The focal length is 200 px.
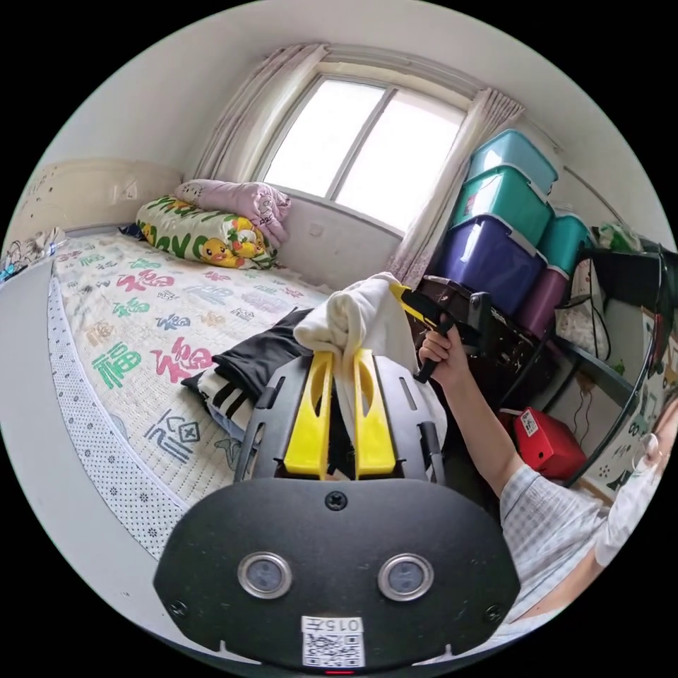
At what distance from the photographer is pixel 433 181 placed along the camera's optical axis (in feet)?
3.647

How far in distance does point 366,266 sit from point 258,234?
0.884 m

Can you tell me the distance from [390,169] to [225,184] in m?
1.414

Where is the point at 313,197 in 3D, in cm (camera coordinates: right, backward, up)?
(-24.1, -143.3, 128.2)

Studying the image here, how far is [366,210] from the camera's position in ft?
5.111

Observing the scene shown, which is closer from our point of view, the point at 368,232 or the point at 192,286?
the point at 192,286

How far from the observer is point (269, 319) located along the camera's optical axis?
2.310 ft

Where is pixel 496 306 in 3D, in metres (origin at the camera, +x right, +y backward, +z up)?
(0.812, -0.840, 0.205)

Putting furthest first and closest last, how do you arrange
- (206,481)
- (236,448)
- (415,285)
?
(415,285), (236,448), (206,481)

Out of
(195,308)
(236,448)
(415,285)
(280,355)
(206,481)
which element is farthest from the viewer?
(415,285)

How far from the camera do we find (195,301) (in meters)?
0.585

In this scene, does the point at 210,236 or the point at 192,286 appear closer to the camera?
the point at 192,286

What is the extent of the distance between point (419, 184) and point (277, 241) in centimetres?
137.1

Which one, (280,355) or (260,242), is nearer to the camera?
(280,355)

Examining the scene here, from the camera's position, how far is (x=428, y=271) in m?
1.246

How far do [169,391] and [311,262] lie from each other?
1.561 metres

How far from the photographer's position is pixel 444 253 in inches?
46.05

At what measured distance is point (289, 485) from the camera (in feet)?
0.166

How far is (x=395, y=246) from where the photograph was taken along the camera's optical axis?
1.448 metres

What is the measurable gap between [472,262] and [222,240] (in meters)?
1.377

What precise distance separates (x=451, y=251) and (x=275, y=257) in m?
1.410

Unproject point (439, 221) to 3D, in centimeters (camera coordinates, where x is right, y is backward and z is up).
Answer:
(69.9, -114.4, 87.7)

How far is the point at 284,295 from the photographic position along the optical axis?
103.8cm
